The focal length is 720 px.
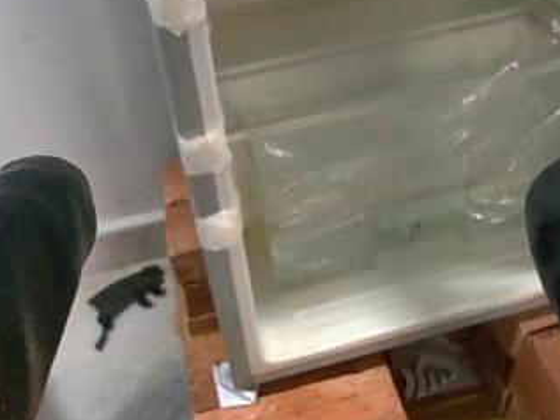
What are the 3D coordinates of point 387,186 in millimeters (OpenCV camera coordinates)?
(111, -25, 750)

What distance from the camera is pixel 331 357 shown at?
75.4 centimetres

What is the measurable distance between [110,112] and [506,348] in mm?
604

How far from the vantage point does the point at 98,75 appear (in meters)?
0.969

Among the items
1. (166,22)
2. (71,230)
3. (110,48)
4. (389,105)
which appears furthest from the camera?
(110,48)

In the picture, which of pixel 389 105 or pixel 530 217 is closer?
pixel 530 217

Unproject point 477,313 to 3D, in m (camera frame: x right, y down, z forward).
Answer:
(0.208, 0.108, 0.770)

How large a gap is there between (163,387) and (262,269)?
1.131 ft

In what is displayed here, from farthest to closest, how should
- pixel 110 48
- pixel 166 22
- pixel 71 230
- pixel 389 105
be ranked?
1. pixel 110 48
2. pixel 389 105
3. pixel 166 22
4. pixel 71 230

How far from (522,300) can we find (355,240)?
0.185m

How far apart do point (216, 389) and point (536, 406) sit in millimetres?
347

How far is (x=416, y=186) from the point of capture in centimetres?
76.1

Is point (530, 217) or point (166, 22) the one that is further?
point (166, 22)

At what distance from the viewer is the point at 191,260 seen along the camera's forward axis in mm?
934

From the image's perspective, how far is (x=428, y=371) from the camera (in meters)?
0.992

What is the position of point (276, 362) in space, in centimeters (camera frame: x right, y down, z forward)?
(-0.4, 15.4, 74.3)

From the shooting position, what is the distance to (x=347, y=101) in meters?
0.731

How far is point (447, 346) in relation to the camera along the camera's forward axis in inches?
39.98

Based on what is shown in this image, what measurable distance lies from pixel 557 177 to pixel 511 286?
0.720 metres

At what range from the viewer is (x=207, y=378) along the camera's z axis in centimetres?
79.5

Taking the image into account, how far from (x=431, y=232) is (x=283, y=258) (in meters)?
0.172

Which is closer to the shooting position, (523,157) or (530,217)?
(530,217)

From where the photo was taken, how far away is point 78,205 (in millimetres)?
93
